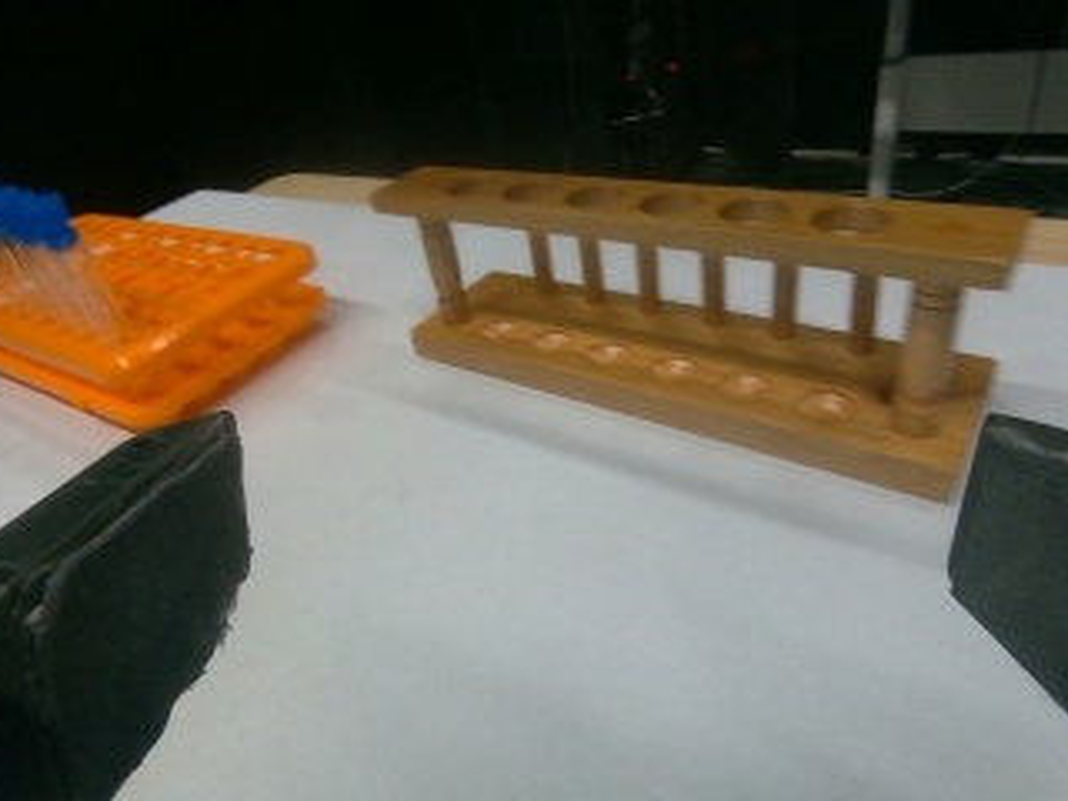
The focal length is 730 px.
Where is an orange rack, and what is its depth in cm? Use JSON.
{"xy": [215, 302], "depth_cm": 34.4}
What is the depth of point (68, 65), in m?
0.99
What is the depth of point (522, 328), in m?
0.34
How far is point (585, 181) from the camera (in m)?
0.28
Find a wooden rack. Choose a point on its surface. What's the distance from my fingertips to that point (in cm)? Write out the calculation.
Where the fingertips would meet: pixel (580, 441), depth ≈ 11.2 cm
Wooden rack: pixel (849, 402), depth ≈ 25.9 cm
Forward = object depth - fingertip depth = 25.9 - 11.2 = 14.7 cm
Right of the fingertips ≈ 10.8 cm
Down from the fingertips ≈ -0.5 cm
Total distance = sqrt(forward^2 + right^2 + down^2) = sqrt(14.7^2 + 10.8^2 + (-0.5)^2) = 18.2 cm
